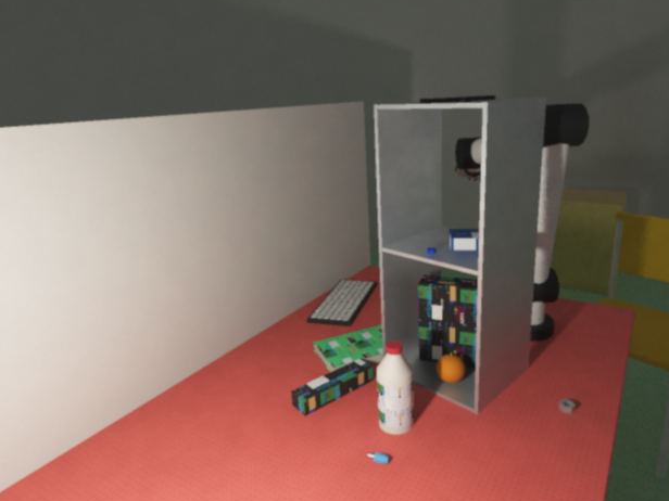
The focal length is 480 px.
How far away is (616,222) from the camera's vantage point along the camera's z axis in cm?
194.7

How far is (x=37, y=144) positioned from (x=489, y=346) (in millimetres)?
877

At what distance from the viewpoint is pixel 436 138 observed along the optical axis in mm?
1076

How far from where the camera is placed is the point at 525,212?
92.0 centimetres

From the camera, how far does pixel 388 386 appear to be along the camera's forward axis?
2.882 feet

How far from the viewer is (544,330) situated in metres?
1.175

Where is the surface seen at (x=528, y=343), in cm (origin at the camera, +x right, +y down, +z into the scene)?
(43.4, 20.8, 105.0)

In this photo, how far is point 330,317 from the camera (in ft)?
4.473

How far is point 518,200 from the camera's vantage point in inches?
35.10

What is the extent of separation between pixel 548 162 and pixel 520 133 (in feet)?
0.704

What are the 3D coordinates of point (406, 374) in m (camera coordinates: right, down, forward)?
(0.134, 0.228, 0.876)

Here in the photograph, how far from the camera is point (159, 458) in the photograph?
902mm

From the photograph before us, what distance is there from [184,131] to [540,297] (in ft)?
3.024

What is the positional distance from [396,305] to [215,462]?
48.6cm

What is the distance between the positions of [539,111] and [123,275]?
0.873 metres

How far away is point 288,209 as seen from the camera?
137.2 cm

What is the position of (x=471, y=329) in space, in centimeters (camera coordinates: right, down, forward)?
(30.7, 17.5, 105.3)

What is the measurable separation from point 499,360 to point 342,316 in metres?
0.510
